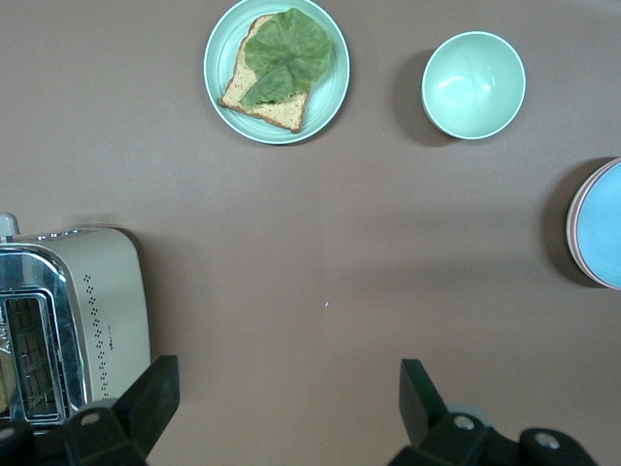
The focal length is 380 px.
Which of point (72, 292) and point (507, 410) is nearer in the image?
point (72, 292)

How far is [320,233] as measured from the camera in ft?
1.835

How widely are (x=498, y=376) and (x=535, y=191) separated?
0.291 m

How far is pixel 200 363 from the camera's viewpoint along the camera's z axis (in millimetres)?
588

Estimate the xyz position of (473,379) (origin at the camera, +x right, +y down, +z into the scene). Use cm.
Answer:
(25.1, 22.4, 58.9)

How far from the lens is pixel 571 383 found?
58.8 centimetres

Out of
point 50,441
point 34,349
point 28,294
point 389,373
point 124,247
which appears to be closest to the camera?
point 50,441

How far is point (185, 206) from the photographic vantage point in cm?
55.5

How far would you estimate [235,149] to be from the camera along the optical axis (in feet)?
1.783

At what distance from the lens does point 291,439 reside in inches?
23.84

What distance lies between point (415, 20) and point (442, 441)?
56.3 centimetres

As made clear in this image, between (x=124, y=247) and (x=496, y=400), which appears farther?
(x=496, y=400)

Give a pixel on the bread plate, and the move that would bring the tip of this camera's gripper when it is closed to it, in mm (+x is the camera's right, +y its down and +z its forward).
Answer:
[219,71], offset (-120, -292, 355)

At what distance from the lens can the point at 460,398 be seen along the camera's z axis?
0.594 metres

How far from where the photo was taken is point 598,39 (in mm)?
523

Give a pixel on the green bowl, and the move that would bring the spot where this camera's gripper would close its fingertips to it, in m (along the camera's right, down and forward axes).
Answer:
(473, 83), offset (0.232, -0.275, 0.356)

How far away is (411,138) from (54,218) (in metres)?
0.541

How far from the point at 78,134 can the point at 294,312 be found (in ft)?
1.344

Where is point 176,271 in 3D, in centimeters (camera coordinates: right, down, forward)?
(-20.8, 5.2, 56.8)
